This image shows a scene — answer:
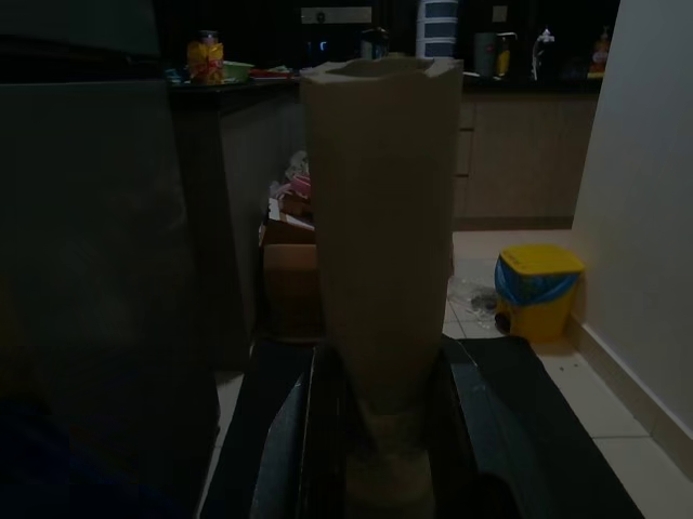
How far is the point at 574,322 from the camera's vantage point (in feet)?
3.98

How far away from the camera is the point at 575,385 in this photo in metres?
1.08

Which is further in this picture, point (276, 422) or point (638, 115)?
point (638, 115)

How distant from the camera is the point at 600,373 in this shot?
1095mm

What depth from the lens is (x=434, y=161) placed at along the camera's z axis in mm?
68

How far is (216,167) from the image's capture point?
945 mm

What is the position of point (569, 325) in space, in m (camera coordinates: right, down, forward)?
(0.633, 0.205, 1.235)

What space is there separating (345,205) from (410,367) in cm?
3.4

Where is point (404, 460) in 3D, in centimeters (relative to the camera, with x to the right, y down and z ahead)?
(1.3, 4.4, 9.2)

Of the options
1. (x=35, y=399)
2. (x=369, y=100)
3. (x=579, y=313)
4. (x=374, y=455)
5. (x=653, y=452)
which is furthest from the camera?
(x=579, y=313)

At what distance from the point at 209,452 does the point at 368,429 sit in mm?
936

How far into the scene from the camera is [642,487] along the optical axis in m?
0.83

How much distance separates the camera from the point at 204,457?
2.857 feet

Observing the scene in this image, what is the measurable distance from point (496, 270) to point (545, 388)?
370 millimetres

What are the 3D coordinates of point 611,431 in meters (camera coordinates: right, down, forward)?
(0.578, 0.388, 0.947)

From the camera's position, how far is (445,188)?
75 millimetres

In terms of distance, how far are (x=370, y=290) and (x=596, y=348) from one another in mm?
1249

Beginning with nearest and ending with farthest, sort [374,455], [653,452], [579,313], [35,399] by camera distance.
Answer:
1. [374,455]
2. [35,399]
3. [653,452]
4. [579,313]

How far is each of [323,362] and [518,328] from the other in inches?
50.16

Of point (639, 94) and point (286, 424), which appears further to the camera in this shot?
point (639, 94)

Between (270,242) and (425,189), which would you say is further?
(270,242)

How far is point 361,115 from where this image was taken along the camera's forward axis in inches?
2.48
